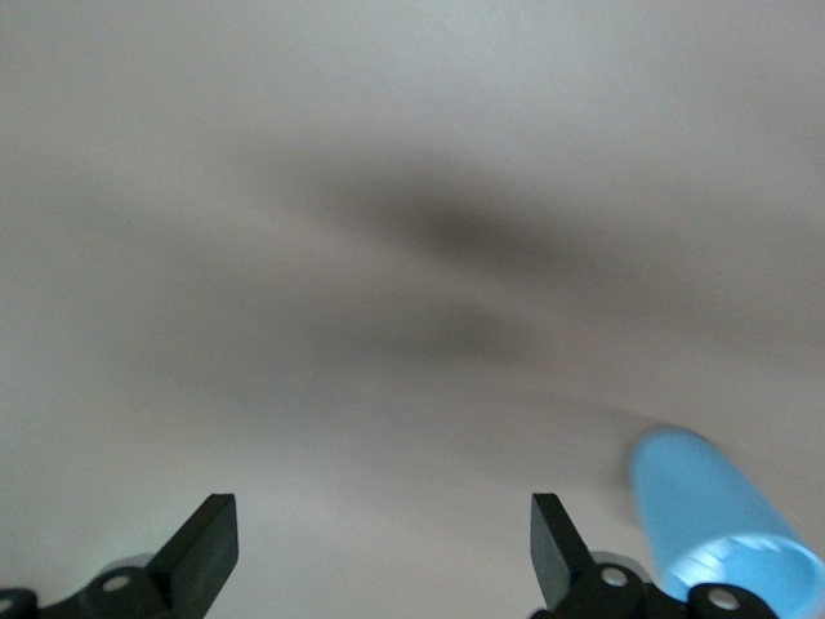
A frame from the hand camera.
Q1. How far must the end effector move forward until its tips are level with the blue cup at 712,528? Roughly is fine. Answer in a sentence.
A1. The blue cup at 712,528 is 89 millimeters ahead.

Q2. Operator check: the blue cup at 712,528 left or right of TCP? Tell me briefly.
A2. Right for the blue cup at 712,528.

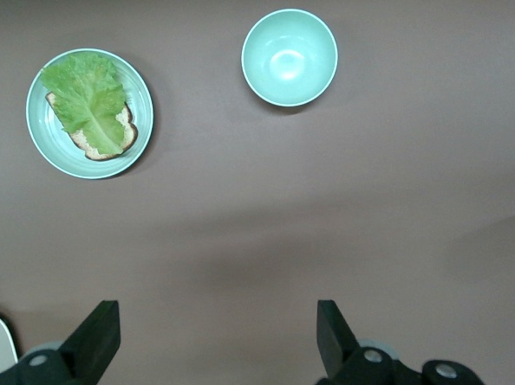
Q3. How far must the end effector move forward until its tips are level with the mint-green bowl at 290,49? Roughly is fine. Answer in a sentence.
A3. The mint-green bowl at 290,49 is 362 millimeters ahead.

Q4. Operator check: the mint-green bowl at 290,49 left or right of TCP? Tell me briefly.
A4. Right for the mint-green bowl at 290,49.

